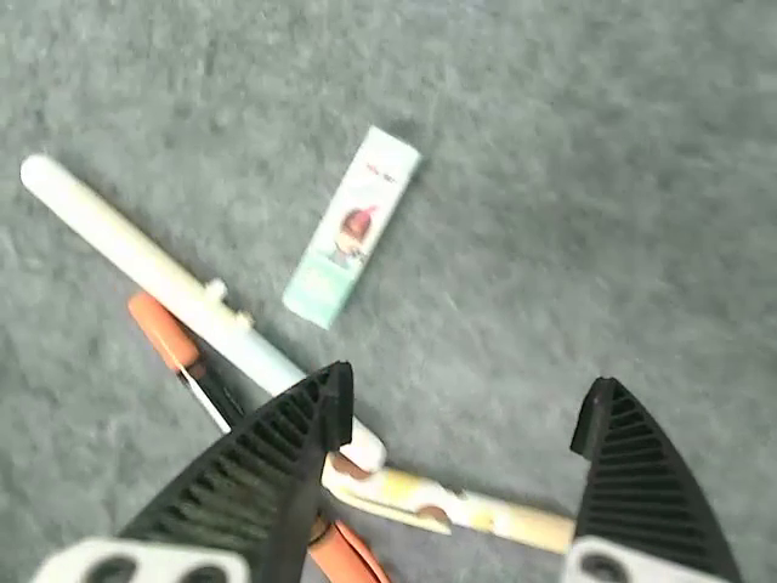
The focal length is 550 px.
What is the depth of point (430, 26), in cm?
17.6
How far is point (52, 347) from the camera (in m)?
0.186
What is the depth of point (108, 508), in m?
0.193
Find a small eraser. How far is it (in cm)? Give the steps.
Position in the image: (373, 185)
Edge pixels: (304, 317), (397, 139)
Span in the image = √((397 − 304)² + (317 − 139)²) = 201 px
Real span ≈ 6.5 cm
Depth = focal length × real span / span in the image = 550 × 6.5 / 201 = 17.8 cm
